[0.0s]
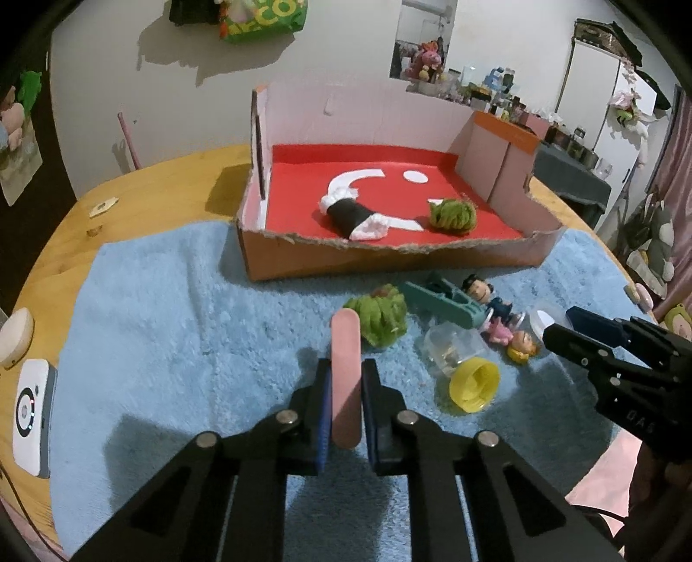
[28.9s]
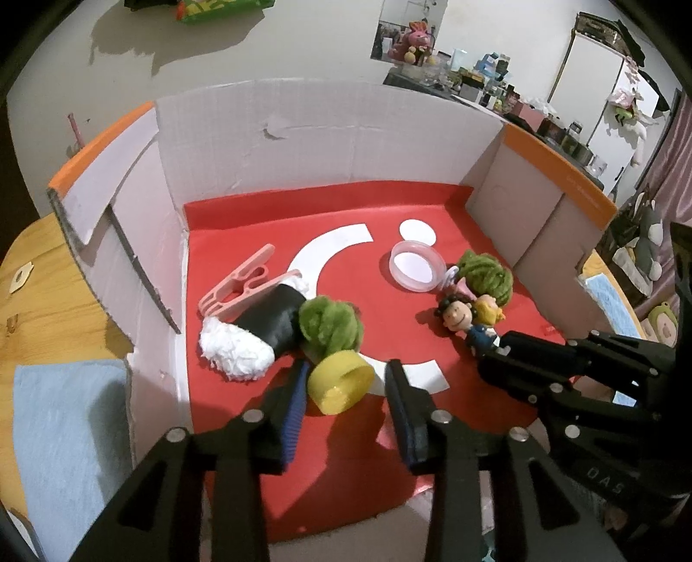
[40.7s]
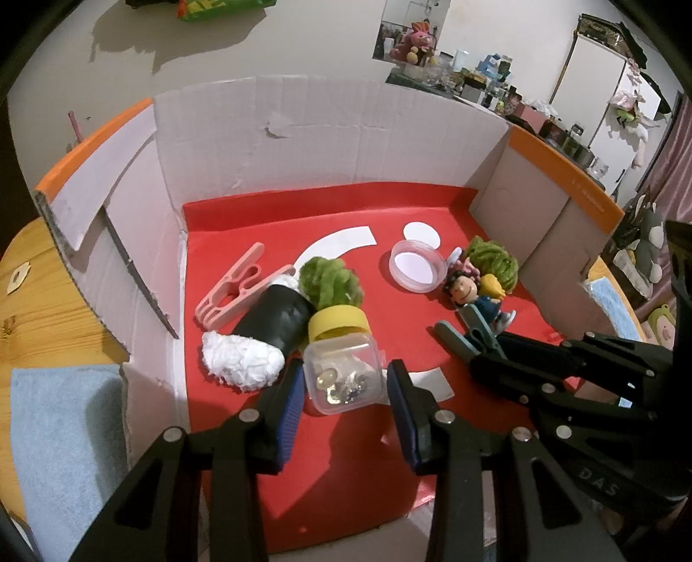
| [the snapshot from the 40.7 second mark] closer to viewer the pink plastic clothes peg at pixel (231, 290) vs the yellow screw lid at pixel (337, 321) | The yellow screw lid |
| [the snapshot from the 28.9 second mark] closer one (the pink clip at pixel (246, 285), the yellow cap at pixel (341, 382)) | The yellow cap |
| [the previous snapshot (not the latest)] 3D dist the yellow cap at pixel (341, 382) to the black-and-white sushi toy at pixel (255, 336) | 2 inches |
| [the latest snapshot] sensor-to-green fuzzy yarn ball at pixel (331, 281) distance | 5 inches |
